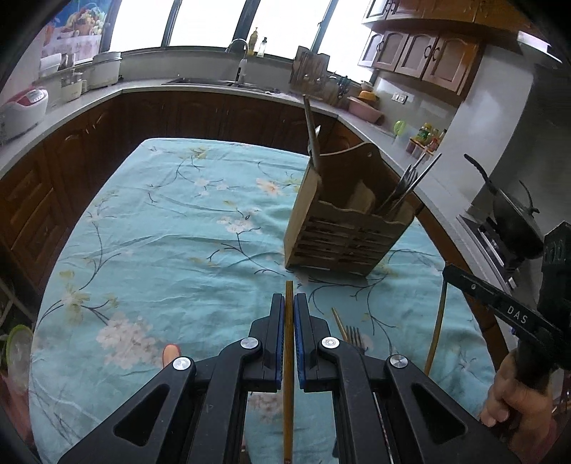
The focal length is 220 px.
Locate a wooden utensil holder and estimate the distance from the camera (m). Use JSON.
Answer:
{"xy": [343, 228], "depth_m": 0.300}

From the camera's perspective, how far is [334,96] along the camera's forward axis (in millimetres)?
1746

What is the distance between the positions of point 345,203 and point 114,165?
1733 mm

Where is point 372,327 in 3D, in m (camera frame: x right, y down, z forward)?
(0.126, 0.125, 0.300)

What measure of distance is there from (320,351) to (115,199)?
1.474 ft

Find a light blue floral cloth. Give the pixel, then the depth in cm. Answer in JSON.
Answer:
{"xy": [178, 232], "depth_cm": 33.1}

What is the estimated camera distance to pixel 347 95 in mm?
1750

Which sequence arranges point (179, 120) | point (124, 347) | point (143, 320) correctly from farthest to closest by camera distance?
point (179, 120) > point (143, 320) > point (124, 347)

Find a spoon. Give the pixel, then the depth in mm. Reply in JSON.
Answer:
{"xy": [312, 139], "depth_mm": 250}

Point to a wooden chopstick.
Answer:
(288, 357)

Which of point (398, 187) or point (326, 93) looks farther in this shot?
point (326, 93)

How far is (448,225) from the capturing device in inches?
22.05

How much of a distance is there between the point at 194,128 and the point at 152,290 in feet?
4.458

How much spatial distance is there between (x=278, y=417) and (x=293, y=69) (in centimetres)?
219.0

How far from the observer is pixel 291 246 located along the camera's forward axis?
0.336 metres

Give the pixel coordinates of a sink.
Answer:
(228, 82)

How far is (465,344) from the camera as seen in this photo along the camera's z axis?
0.309 metres

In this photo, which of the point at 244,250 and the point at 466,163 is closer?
the point at 244,250

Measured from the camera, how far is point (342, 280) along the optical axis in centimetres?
36.1

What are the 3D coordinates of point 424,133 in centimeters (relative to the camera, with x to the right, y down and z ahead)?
(94.7, -76.0, 119.7)

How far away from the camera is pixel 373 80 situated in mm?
1746

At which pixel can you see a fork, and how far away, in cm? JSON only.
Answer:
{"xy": [353, 336], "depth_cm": 28.4}

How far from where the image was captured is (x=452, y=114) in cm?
98.5
